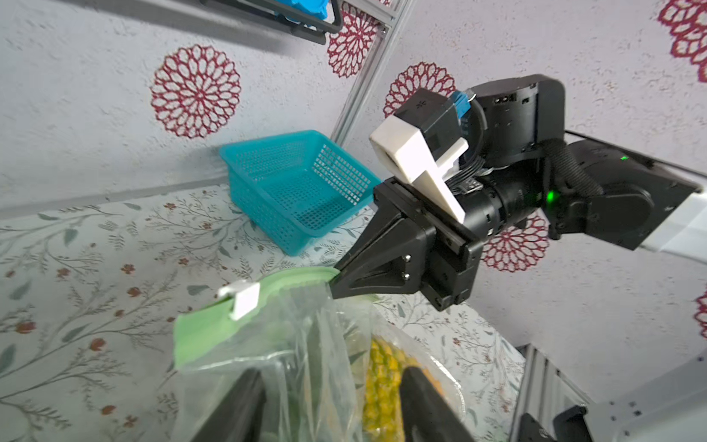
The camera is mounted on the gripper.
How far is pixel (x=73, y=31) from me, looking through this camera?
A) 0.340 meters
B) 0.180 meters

A

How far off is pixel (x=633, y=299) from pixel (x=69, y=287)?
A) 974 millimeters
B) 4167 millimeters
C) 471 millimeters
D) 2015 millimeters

A

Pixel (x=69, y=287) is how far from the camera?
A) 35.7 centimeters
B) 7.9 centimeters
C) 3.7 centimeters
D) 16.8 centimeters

A

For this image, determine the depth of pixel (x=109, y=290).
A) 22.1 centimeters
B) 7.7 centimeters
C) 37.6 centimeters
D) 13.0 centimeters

C

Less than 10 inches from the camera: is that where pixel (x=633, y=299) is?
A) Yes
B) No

B

